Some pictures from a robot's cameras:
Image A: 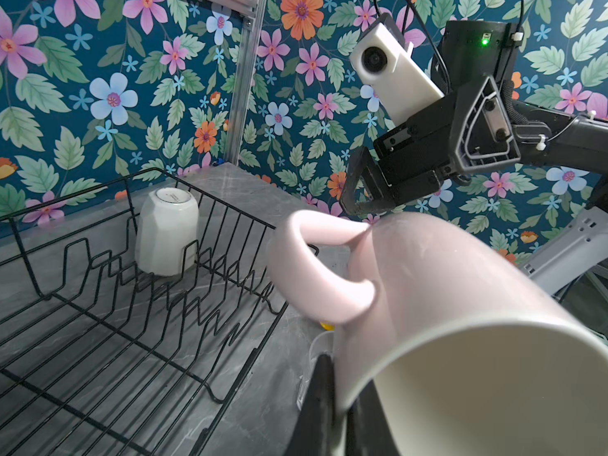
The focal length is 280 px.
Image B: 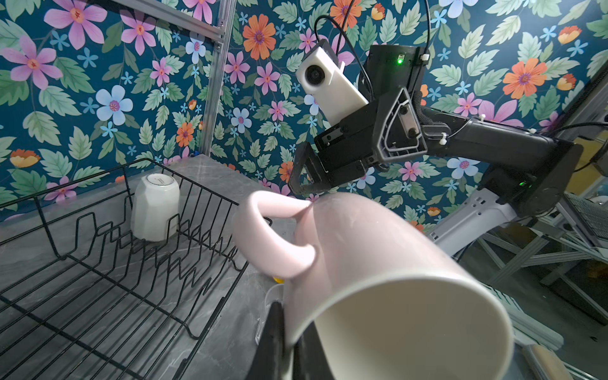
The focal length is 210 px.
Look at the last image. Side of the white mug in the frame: left.
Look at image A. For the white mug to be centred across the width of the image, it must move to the right.
